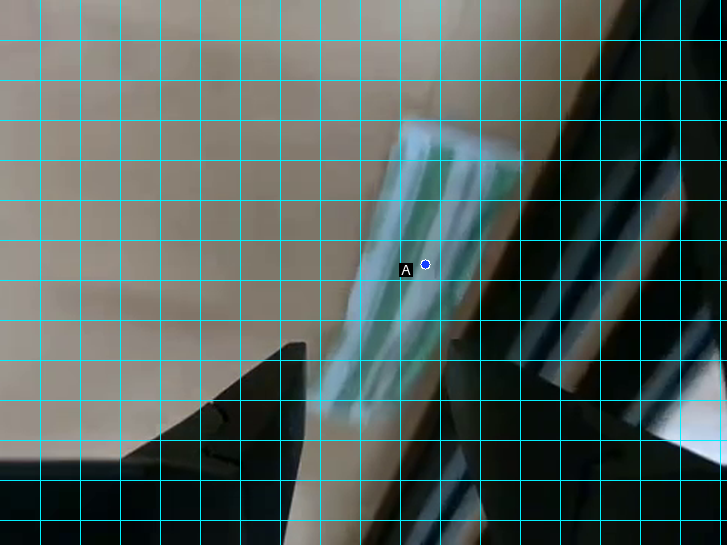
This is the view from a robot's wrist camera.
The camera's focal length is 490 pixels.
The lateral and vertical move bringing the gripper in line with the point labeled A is 1.5 cm to the right and 1.3 cm up.
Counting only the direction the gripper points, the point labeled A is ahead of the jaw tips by 2.8 cm.
